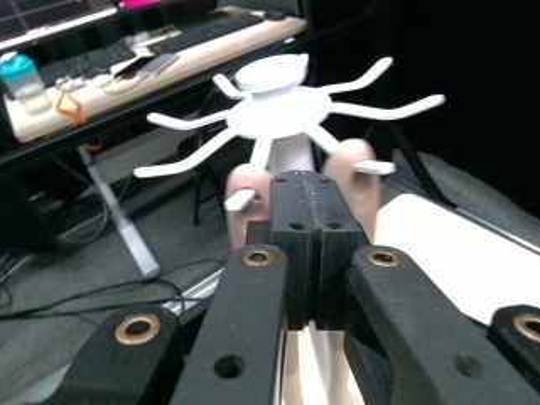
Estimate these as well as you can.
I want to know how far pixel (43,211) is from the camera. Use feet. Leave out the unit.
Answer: 6.4
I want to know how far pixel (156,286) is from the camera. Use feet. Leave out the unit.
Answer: 4.8
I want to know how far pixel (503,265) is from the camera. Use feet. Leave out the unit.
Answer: 1.8
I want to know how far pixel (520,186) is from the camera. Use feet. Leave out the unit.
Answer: 4.4
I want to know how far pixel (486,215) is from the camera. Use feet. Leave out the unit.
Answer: 4.7
